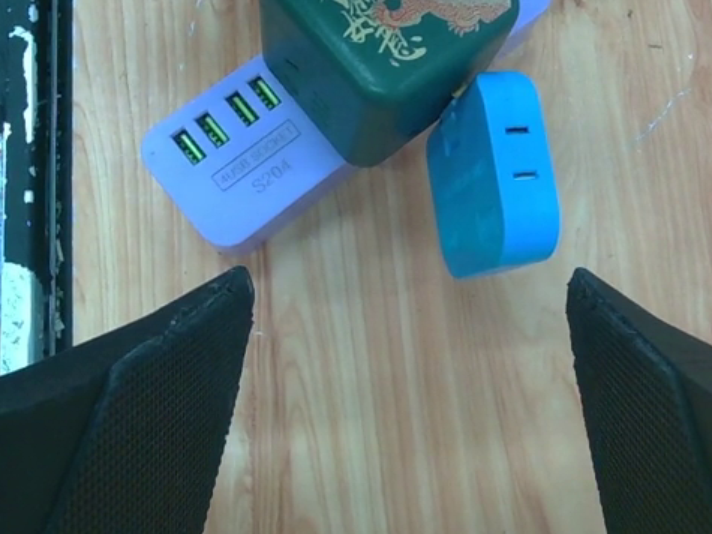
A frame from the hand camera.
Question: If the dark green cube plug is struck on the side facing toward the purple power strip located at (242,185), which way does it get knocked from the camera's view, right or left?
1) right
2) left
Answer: 1

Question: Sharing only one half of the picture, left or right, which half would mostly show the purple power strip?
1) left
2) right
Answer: 1

